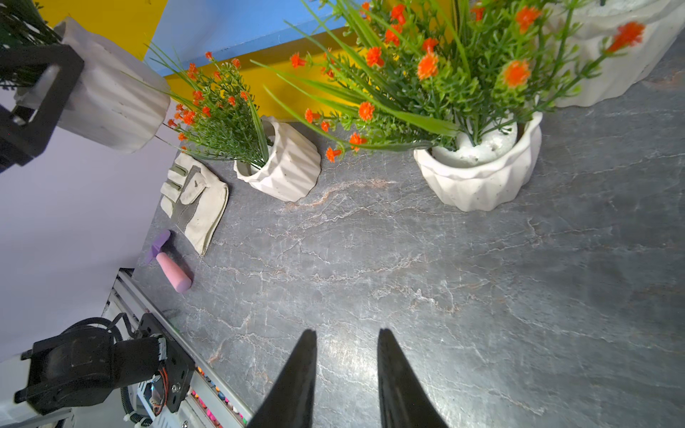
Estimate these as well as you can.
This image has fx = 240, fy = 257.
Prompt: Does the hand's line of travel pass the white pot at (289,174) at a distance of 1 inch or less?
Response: no

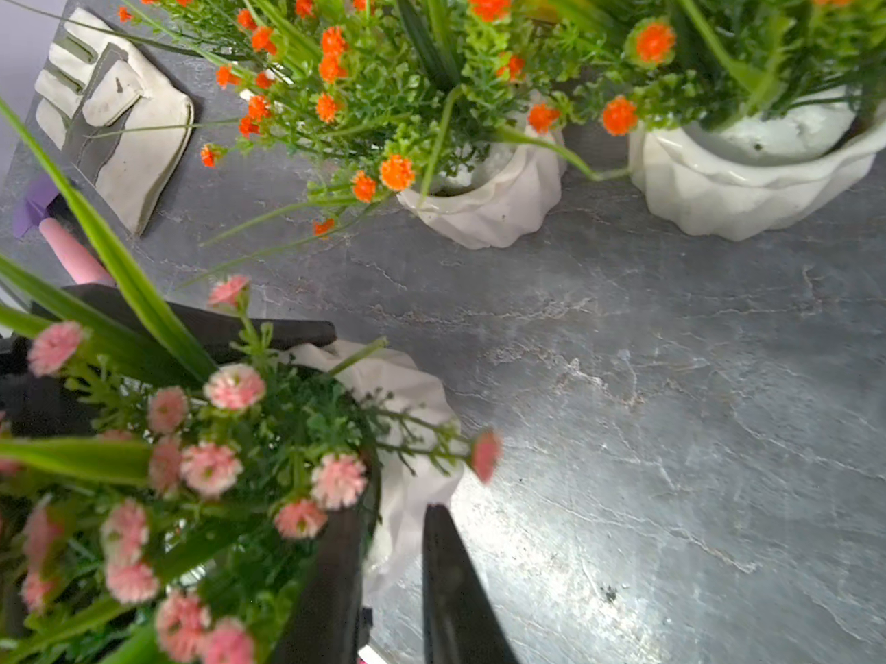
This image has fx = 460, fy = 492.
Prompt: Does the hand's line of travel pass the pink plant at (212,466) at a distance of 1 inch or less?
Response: no

